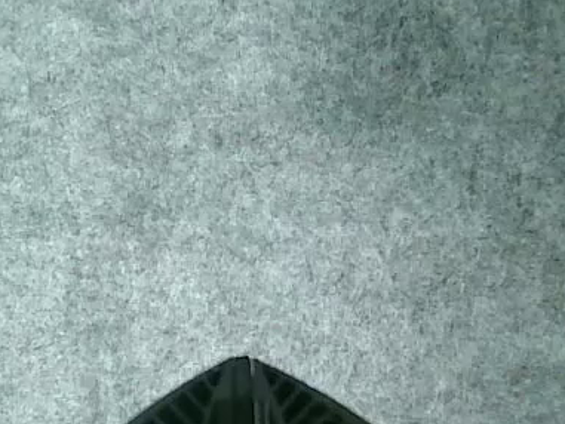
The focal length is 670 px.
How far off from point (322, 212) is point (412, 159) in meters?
0.030

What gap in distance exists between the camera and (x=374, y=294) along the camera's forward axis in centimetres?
20.3

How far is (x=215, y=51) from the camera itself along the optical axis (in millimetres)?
191

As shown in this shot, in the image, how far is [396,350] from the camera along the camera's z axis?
207mm

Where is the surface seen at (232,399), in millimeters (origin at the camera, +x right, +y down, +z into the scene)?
(-9, 33, 116)

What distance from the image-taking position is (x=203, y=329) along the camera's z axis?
0.206 meters

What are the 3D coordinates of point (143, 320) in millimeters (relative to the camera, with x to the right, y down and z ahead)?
(-43, 34, 206)

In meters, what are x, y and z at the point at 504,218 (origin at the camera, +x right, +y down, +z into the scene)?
(0.066, 0.002, 0.198)

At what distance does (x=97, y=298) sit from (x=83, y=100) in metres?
0.059

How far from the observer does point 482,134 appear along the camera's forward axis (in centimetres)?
19.4

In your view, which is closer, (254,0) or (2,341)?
(254,0)

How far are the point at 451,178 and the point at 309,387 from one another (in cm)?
9.9

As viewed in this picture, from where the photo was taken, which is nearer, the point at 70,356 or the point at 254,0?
the point at 254,0

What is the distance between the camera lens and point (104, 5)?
189 millimetres

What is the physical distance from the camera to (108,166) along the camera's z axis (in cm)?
19.7

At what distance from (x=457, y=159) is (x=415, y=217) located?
20 millimetres

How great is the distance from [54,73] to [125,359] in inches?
3.46

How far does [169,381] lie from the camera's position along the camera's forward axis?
8.27 inches

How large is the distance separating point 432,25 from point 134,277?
0.113 meters

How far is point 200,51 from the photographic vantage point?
191 millimetres
